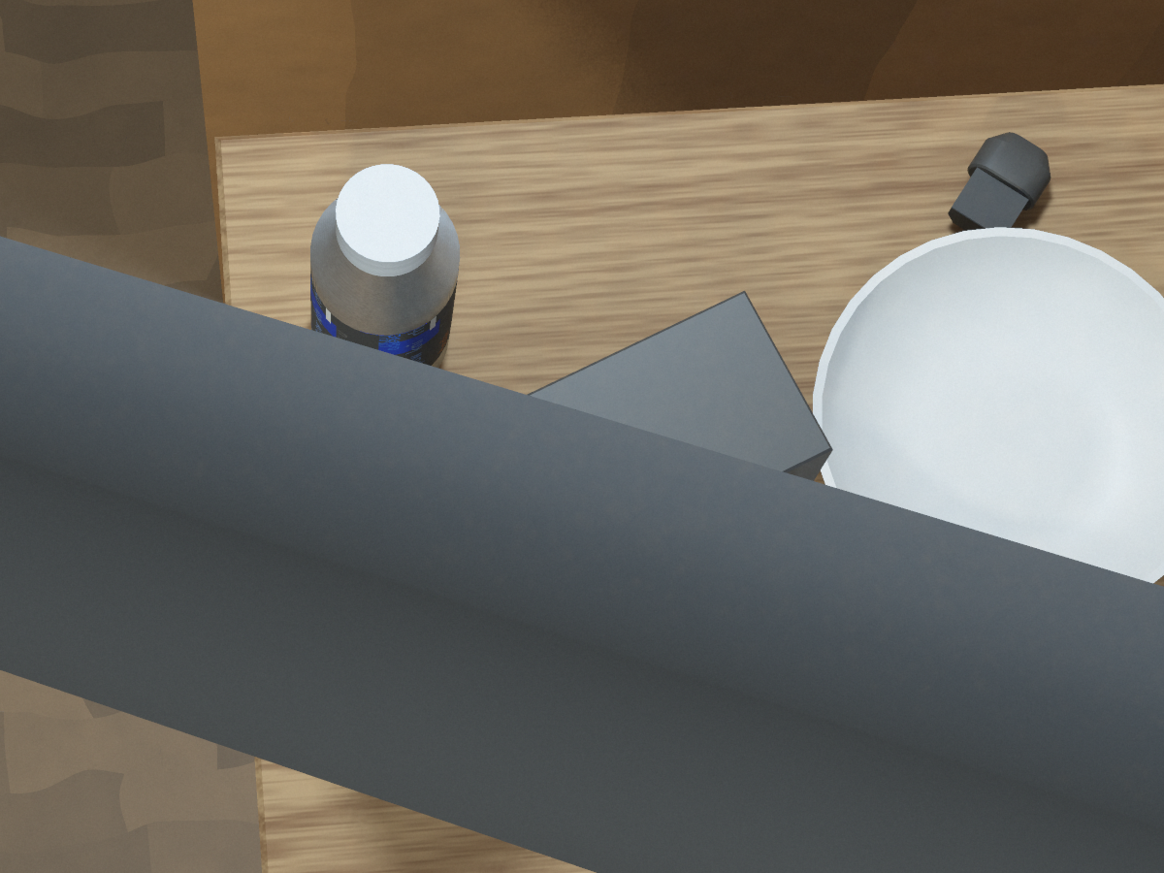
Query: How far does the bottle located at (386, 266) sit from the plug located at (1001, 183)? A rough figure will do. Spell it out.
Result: Two hundred thirty-six millimetres.
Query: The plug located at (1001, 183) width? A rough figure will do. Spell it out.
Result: Twenty-six millimetres.
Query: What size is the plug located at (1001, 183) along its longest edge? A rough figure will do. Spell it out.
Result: Thirty-six millimetres.
